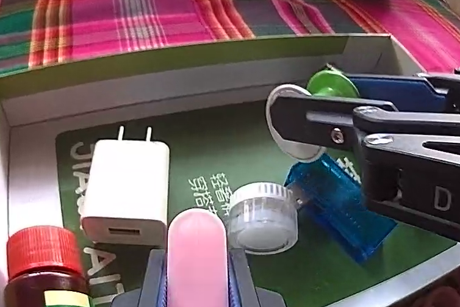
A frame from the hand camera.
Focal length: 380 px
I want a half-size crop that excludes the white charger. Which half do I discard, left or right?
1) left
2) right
1

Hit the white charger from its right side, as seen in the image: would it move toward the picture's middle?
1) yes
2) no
2

